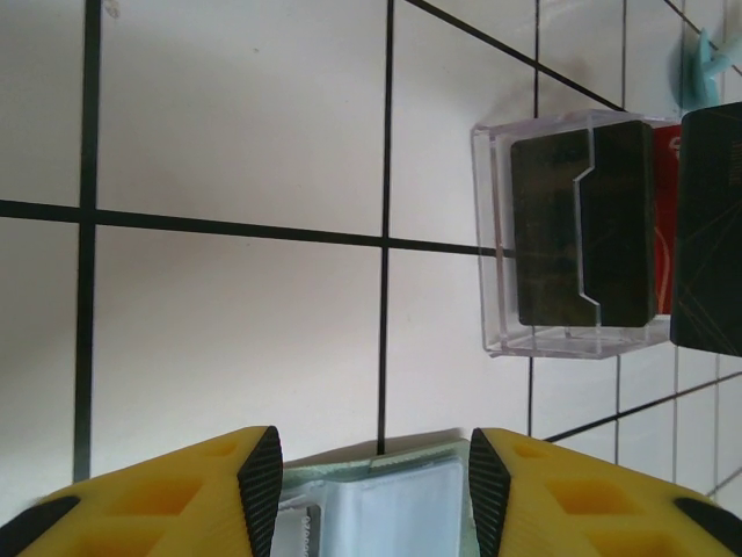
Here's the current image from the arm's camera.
What's the z-distance of the thin credit card at pixel (583, 223) from the camera in cm?

20cm.

What's the span of the thin credit card at pixel (583, 223) along its longest direction in cm?

8cm.

Of the two, the red card at pixel (666, 136) and the dark card at pixel (707, 296), which is closest to the camera?

The dark card.

How long would a straight line from the dark card at pixel (707, 296) to the thin credit card at pixel (583, 223) be in cm?

5cm.

